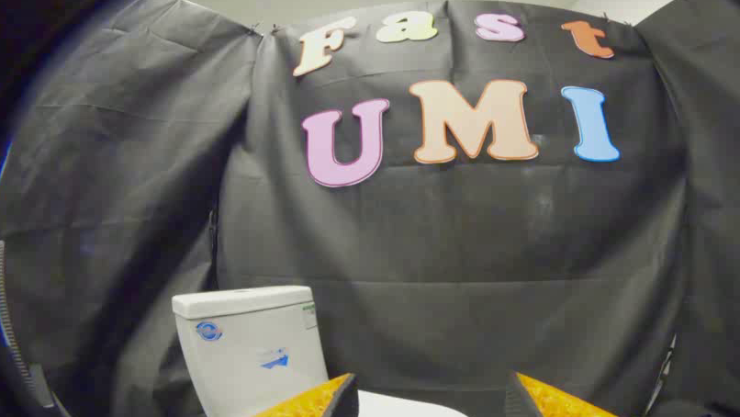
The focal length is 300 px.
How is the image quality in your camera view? Somewhat soft, with wide-angle distortion
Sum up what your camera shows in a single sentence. My gripper is facing a white toilet in front of a black cloth backdrop decorated with colourful letters.
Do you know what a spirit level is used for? It is used to check whether a surface is perfectly horizontal or vertical.
Give me the difference in range between the surface at x=364, y=95 and the surface at x=629, y=181, the first being farther. Around 0.296 m, I think.
Which of these is closer to the viewer: the surface at x=309, y=181 or the white toilet located at x=276, y=362? Looks like the white toilet located at x=276, y=362.
Of the surface at x=332, y=296 and the surface at x=228, y=77, is the latter farther from the camera? Reply YES or NO. YES
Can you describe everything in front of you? I see a white toilet with blue stickers on its tank, standing in front of a black fabric backdrop. Colourful cut-out letters spelling "Fast UMI" are fixed to the upper part of the fabric. The orange-yellow and black tips of my gripper show at the bottom of the view.
